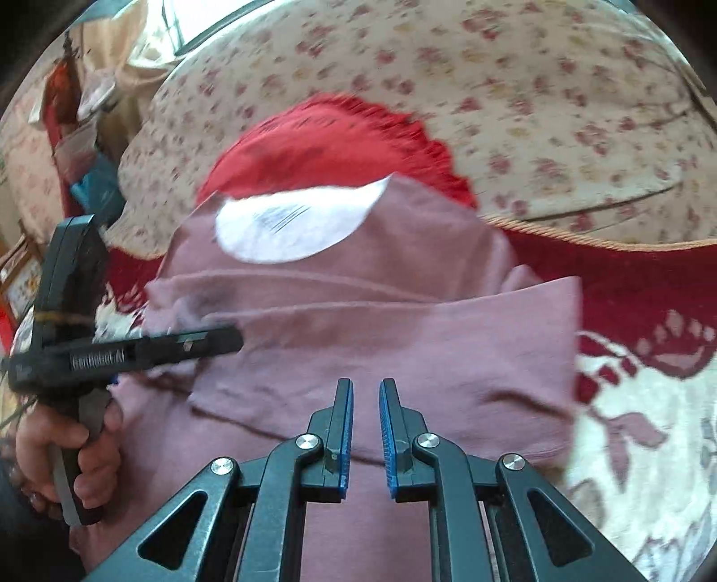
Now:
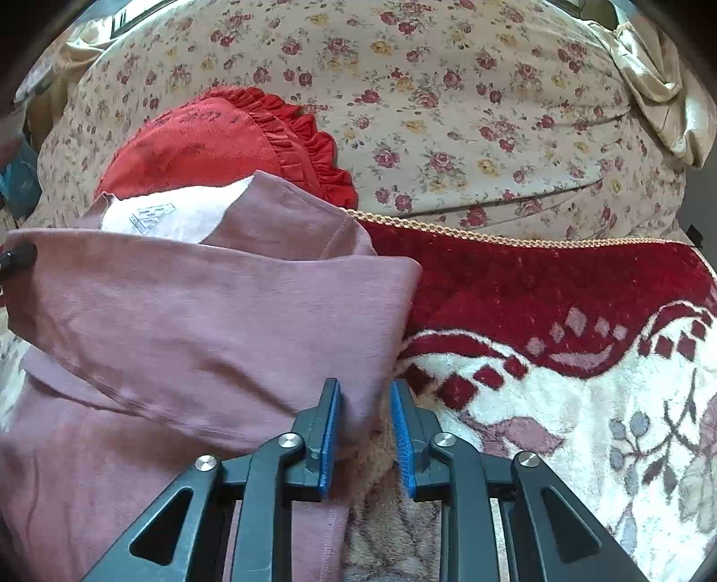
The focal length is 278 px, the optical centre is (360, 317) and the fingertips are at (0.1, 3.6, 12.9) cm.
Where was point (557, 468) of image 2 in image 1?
[661, 461]
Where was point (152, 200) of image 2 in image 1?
[276, 200]
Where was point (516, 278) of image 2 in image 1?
[624, 281]
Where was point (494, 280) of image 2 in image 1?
[607, 283]
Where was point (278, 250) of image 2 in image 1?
[423, 250]
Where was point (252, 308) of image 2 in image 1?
[423, 314]
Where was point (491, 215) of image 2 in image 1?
[597, 220]
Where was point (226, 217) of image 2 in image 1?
[369, 217]
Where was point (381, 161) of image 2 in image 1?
[494, 168]
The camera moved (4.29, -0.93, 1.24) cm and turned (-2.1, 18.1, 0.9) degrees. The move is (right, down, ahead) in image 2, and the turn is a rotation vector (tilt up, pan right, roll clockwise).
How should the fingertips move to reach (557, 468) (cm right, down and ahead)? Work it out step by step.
Match in image 1: (661, 461)
Lens distortion: too large to triangulate
Estimated depth ≈ 13.4 cm
Right of the camera ≈ 13.6 cm
Down from the camera ≈ 10.5 cm
Offset = (right, down, depth) - fingertips = (13.6, 10.5, 13.4) - (0.1, 3.6, 12.9) = (13.5, 6.9, 0.5) cm
Between the fingers? no
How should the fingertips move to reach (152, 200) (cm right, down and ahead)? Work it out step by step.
Match in image 1: (276, 200)
Lens distortion: too large to triangulate
Estimated depth ≈ 18.5 cm
Right of the camera ≈ -19.2 cm
Down from the camera ≈ -10.8 cm
Offset = (right, down, depth) - fingertips = (-19.2, -10.8, 18.5) - (0.1, 3.6, 12.9) = (-19.3, -14.4, 5.6) cm
Between the fingers? no
